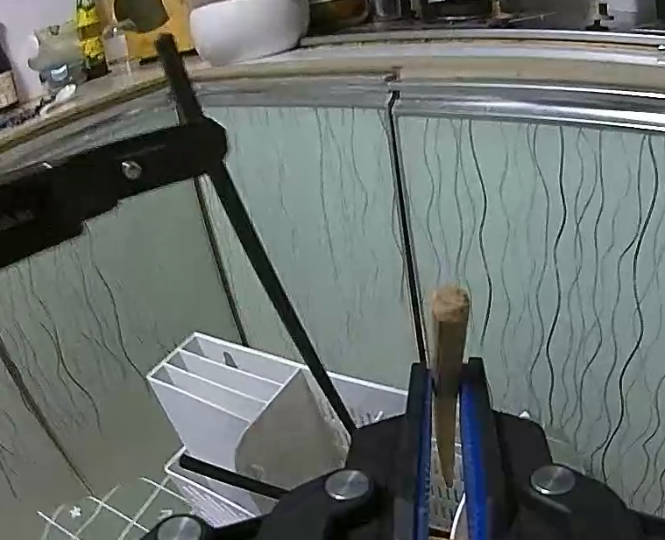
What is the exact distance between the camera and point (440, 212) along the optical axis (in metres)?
0.611

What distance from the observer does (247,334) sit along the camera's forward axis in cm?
109.6

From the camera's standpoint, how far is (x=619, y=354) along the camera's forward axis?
52.9cm

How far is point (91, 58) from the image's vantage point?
3.846 ft

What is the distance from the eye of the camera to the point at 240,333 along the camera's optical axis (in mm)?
1105

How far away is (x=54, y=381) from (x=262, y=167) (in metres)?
0.496

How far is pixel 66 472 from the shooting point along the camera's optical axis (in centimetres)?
83.4

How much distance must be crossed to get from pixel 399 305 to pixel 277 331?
1.116 feet

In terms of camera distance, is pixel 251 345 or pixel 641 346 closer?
pixel 641 346

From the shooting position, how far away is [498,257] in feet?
1.920

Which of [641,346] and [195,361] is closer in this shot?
[195,361]

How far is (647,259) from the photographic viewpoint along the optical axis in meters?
0.458

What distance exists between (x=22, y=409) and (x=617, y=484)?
91.0 centimetres

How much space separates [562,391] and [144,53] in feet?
3.657

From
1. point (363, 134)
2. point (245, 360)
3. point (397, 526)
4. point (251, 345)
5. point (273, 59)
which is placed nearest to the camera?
point (397, 526)

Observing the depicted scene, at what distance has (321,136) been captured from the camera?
0.685m

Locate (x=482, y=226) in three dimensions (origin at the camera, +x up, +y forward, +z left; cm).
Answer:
(4.9, 58.0, -16.5)

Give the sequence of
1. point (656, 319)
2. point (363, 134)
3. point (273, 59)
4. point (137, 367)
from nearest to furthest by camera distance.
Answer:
point (656, 319), point (363, 134), point (273, 59), point (137, 367)

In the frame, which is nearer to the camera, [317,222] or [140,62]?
[317,222]

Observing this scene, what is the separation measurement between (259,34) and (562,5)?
60.7 centimetres

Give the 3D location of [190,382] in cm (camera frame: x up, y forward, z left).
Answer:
(-7.5, 35.1, 9.8)

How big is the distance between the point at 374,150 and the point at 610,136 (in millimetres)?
285

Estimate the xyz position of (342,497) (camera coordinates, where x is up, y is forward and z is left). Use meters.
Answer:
(-0.035, 0.079, 0.000)
